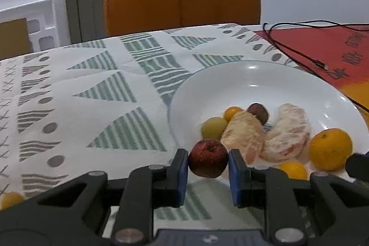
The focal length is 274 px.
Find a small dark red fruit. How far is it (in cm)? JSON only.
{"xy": [209, 158], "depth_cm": 13.4}
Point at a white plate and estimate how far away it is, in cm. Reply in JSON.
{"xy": [249, 74], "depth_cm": 33.6}
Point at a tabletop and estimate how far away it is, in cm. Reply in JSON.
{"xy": [40, 95], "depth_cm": 30.0}
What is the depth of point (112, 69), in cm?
37.3
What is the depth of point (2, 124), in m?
0.253
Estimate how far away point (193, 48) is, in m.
0.435
